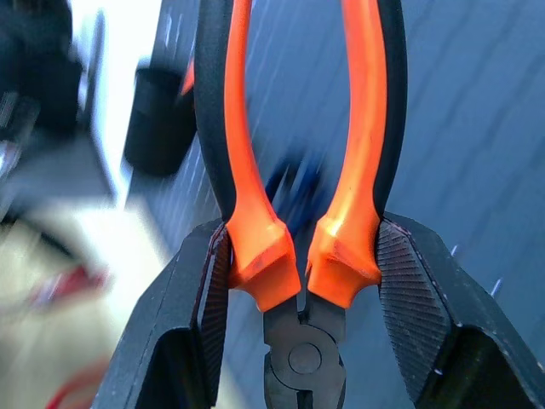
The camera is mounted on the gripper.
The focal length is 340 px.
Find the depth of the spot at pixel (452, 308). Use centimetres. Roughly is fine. Its depth is about 6 centimetres.
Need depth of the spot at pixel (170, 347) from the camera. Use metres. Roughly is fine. The camera is 0.06 metres from the spot at pixel (170, 347).
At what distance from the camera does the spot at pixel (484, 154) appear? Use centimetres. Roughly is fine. Its depth is about 20 centimetres.
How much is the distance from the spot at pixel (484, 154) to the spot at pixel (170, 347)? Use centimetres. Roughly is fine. Best guess: 21 centimetres.
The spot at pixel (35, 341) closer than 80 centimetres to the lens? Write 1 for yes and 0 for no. 1
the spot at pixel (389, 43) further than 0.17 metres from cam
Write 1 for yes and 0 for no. 0
